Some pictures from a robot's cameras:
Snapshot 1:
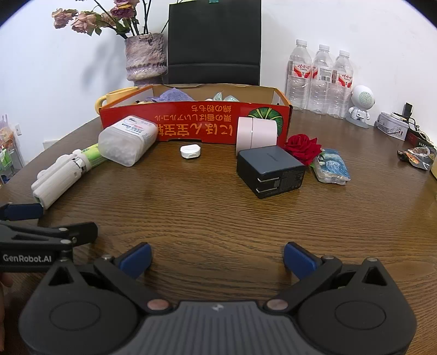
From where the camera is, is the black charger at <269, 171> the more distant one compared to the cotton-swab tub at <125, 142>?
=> No
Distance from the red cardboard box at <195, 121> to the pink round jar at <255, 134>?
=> 102 millimetres
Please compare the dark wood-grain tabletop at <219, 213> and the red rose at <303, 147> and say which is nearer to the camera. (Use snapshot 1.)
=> The dark wood-grain tabletop
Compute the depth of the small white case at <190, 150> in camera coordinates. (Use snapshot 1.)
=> 265 millimetres
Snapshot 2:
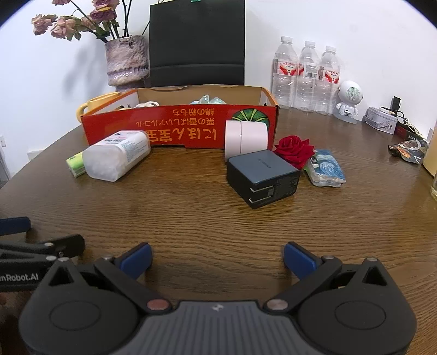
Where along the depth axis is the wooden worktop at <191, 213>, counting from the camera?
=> 188 millimetres
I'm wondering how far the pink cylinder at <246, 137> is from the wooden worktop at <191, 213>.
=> 107 millimetres
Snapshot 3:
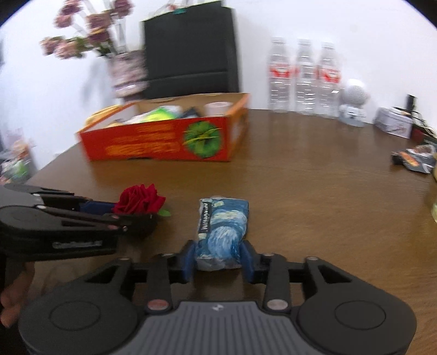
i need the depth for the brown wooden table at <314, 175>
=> 254 millimetres
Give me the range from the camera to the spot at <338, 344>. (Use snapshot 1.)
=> 34 millimetres
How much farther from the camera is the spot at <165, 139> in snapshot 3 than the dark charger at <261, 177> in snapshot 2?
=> 109 millimetres
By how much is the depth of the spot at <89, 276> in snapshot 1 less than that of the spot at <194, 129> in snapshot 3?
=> 199 millimetres
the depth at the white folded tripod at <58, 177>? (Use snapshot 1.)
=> 197 millimetres
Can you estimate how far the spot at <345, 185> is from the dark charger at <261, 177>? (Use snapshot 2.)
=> 131 millimetres
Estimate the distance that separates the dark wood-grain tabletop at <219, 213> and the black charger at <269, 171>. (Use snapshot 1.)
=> 63 millimetres
